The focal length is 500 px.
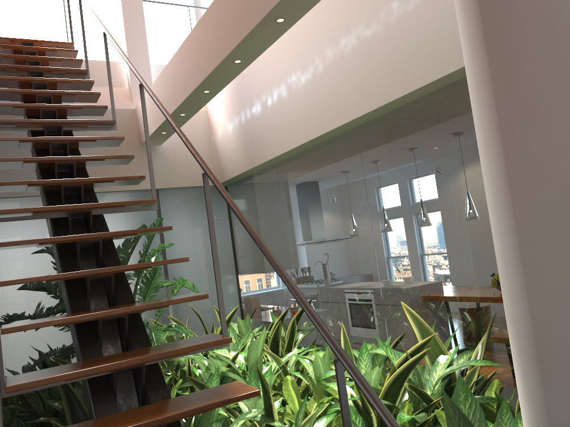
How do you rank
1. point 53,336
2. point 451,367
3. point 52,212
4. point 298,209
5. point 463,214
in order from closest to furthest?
point 451,367, point 52,212, point 463,214, point 298,209, point 53,336

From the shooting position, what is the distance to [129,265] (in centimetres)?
218

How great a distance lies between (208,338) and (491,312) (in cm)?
153

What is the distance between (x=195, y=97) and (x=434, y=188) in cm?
190

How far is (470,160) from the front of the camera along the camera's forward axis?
2.68 m

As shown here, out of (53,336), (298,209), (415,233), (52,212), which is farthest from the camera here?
(53,336)

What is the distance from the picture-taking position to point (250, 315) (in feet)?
17.3

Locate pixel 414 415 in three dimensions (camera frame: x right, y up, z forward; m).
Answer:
(0.52, -0.81, 2.01)

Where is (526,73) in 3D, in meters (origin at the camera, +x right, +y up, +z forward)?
(0.65, 0.37, 1.35)

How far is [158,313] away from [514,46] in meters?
3.10

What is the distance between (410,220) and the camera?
10.2 ft

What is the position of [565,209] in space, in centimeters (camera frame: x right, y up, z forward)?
(73, 1, 131)

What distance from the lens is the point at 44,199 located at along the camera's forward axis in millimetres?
2762

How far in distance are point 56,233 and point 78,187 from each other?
0.35 metres

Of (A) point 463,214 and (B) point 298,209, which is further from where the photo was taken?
(B) point 298,209

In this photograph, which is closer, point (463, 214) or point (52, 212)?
point (52, 212)

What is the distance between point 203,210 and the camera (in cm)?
540

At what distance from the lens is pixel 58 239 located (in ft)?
7.36

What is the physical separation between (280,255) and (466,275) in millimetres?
2098

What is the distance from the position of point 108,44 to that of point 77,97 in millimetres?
3021

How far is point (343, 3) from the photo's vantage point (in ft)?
10.7

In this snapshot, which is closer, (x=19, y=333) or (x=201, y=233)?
(x=19, y=333)

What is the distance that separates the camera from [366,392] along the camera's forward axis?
1232 millimetres
